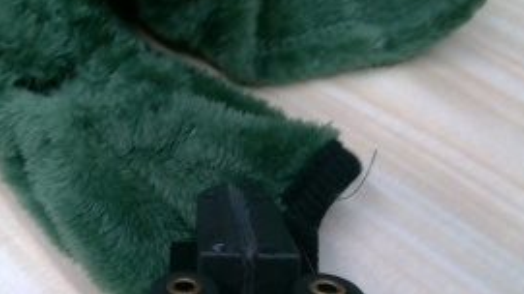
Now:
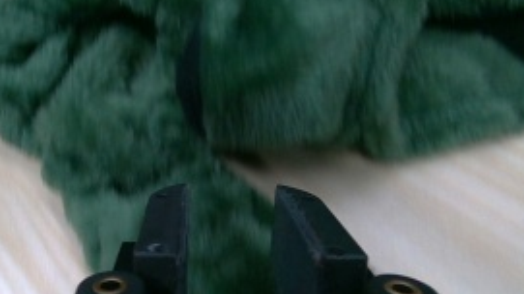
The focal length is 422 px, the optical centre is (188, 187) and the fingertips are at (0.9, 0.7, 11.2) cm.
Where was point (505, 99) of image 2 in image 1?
[375, 23]
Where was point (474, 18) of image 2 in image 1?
out of view
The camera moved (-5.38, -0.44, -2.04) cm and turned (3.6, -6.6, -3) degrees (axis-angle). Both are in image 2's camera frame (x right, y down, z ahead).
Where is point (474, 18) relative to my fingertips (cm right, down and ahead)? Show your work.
Same point in image 1: out of view, so can't triangulate
Estimated depth ≈ 17.3 cm
Right of the camera ≈ 11.9 cm
Down from the camera ≈ -7.0 cm
Offset = (right, down, depth) - fingertips = (11.9, -7.0, 17.3) - (0.9, 0.7, 11.2) = (11.0, -7.7, 6.1) cm
If I closed now, would that point be between the fingertips? no
